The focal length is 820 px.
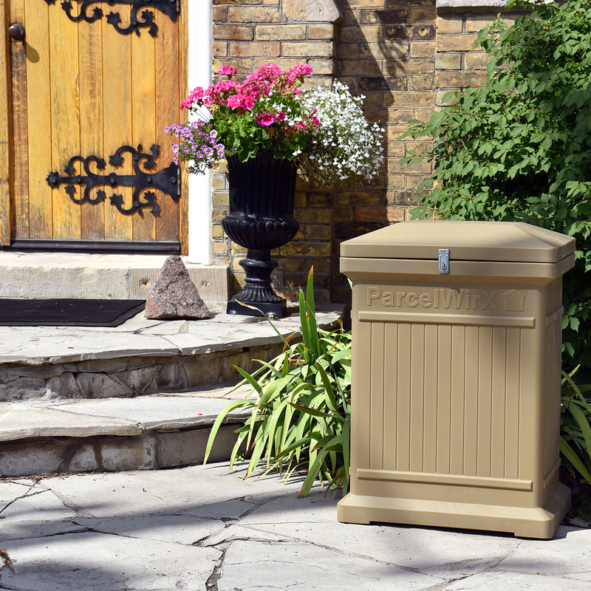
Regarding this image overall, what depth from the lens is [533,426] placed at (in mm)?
2615

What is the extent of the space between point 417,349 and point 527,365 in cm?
35

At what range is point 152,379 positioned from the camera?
372cm

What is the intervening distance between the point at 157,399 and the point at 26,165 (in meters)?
2.35

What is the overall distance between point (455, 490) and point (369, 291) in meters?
0.71

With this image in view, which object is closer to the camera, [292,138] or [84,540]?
[84,540]

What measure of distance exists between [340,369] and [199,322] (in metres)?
1.09

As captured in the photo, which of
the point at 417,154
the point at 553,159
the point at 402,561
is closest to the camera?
the point at 402,561

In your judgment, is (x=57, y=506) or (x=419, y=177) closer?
(x=57, y=506)

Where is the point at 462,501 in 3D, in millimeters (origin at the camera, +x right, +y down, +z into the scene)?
(549, 675, 2697)

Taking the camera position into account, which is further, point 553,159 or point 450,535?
point 553,159

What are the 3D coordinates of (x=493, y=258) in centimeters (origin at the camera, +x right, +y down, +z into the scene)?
(62, -11, 258)

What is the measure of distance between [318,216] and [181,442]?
2014 mm

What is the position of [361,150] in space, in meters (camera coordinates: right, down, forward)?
(0.36, -0.79, 4.45)

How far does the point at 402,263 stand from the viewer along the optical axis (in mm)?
2676

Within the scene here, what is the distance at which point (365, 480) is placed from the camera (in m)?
2.78

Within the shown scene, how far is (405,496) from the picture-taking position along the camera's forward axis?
2748mm

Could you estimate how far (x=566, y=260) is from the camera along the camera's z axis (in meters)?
2.75

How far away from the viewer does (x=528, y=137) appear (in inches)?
154

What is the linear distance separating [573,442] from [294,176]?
2.08 m

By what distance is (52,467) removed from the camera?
10.6ft

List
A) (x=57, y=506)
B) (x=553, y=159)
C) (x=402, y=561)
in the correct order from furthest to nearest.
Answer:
(x=553, y=159) > (x=57, y=506) > (x=402, y=561)

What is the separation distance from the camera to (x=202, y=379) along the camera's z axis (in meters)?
3.86
